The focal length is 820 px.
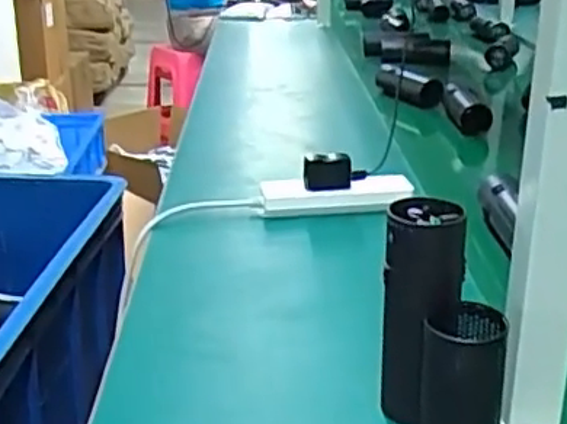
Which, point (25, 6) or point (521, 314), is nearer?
point (521, 314)

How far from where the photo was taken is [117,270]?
106.9 centimetres

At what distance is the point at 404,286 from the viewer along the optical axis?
0.581 m

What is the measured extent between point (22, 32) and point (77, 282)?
1833mm

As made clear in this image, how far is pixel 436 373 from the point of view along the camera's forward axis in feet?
1.793

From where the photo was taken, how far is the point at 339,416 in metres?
0.615

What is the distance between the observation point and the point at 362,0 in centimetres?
266.5

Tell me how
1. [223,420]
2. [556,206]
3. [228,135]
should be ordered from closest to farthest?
[556,206] → [223,420] → [228,135]

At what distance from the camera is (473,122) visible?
4.379ft

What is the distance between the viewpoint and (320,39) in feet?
7.243

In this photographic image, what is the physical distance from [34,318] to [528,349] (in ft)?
1.484

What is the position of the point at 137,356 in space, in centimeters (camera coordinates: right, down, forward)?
(-12.6, 12.4, 70.5)

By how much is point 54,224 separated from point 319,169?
361 millimetres

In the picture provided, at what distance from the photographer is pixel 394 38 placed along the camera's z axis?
193.4 centimetres

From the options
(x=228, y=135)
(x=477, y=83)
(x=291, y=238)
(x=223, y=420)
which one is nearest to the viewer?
(x=223, y=420)

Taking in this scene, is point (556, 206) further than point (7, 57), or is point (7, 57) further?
point (7, 57)

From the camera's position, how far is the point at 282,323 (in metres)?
0.765

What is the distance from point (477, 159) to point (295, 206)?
1.691 ft

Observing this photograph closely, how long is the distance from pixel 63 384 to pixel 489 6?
2170mm

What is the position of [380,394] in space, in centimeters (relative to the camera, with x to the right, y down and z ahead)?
(7.4, 14.0, 63.4)

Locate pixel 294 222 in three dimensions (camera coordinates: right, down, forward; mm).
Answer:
(13, 13, 976)

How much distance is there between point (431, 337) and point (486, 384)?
50 mm
